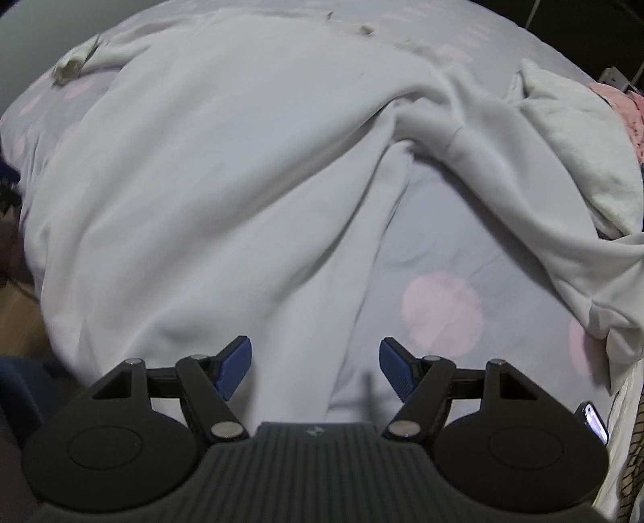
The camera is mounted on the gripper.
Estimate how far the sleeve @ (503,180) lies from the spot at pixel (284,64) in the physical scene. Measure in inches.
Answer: around 12.6 in
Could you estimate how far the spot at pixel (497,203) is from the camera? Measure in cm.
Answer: around 26.4 cm
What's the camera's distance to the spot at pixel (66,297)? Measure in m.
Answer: around 0.200 m
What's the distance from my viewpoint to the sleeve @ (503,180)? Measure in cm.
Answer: around 25.9 cm
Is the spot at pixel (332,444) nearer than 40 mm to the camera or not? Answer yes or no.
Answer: no
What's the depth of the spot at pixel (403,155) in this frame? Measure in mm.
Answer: around 293 mm
